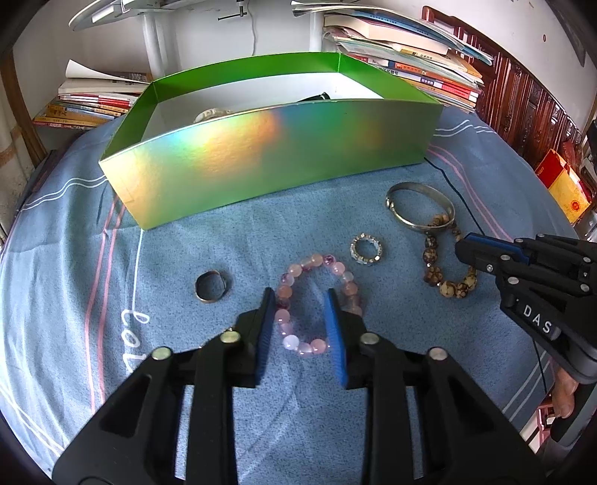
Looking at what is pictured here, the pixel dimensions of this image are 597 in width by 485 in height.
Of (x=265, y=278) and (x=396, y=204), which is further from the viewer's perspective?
(x=396, y=204)

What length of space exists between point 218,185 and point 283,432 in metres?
0.16

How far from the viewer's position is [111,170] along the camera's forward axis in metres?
0.10

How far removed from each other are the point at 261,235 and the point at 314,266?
42mm

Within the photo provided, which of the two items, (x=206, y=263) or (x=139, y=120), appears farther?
(x=139, y=120)

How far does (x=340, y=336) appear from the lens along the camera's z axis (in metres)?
0.08

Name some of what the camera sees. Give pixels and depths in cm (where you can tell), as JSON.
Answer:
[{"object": "plain metal ring", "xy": [211, 285]}, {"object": "green holographic box", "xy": [276, 164], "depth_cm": 15.6}, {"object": "pink bead bracelet", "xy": [317, 302]}]

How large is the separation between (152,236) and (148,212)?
22 mm

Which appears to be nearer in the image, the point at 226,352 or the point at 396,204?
the point at 226,352

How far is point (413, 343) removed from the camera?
0.11 metres

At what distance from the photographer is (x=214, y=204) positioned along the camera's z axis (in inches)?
6.48

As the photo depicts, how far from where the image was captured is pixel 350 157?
17.5 cm

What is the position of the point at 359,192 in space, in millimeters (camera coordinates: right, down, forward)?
(50, -36, 183)

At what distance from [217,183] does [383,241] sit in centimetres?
12.3

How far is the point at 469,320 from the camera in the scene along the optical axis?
116 mm

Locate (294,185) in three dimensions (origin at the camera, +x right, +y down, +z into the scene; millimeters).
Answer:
(-3, -41, 179)

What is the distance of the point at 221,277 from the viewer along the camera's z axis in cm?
13.8

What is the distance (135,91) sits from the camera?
0.935 ft
